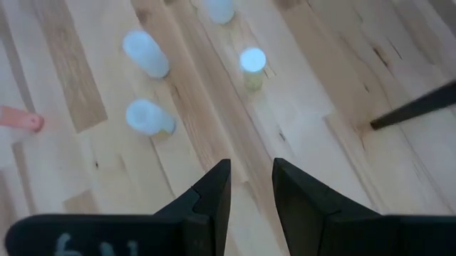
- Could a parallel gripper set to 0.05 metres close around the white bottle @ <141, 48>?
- Yes
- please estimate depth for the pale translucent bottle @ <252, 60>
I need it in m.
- 0.231 metres from the camera.
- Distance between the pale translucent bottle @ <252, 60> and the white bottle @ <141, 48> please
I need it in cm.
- Best guess: 12.0 centimetres.
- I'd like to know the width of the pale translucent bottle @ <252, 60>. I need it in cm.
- That'd be about 2.1 centimetres.
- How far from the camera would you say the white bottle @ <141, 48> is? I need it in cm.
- Its depth is about 24.6 centimetres.
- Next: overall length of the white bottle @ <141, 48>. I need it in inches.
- Somewhere around 2.5 inches.
